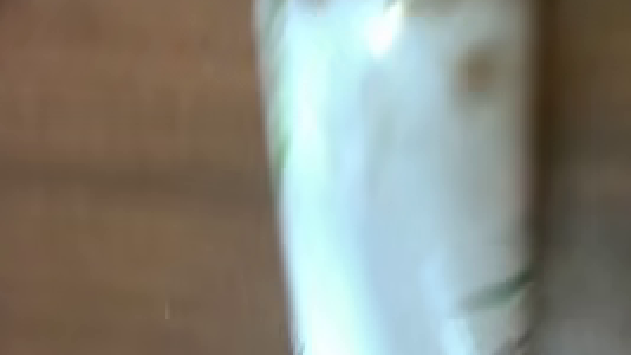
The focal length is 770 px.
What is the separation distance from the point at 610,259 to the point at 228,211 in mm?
97

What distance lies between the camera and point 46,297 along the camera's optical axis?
234 millimetres

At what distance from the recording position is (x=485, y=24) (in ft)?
0.494

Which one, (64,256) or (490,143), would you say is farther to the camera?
(64,256)

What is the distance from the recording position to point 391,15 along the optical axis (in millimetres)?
152

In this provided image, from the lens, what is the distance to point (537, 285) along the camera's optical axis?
0.183 meters

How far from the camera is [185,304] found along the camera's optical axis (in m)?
0.219

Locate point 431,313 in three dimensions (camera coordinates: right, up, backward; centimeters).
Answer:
(2.6, -3.0, -16.9)

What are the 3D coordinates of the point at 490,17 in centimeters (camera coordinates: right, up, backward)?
(3.5, 3.2, -15.0)

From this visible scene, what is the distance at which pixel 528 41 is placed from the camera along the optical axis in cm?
15.5

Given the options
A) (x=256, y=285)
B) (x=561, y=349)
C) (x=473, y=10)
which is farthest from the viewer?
(x=256, y=285)

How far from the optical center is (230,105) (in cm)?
19.2

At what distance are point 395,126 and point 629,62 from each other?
5.3 cm

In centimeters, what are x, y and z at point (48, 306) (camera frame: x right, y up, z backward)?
(-7.4, -3.7, -23.4)

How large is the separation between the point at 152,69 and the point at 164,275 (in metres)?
0.057

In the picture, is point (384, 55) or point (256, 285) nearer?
point (384, 55)

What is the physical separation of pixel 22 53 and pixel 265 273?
8.0 centimetres

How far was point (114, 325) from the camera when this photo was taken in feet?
0.753

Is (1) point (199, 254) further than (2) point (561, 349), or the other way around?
(1) point (199, 254)

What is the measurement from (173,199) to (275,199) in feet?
0.091

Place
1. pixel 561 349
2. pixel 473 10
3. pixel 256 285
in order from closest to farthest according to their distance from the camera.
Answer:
pixel 473 10, pixel 561 349, pixel 256 285

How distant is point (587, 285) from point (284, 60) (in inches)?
3.50

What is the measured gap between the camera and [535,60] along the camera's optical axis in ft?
0.523
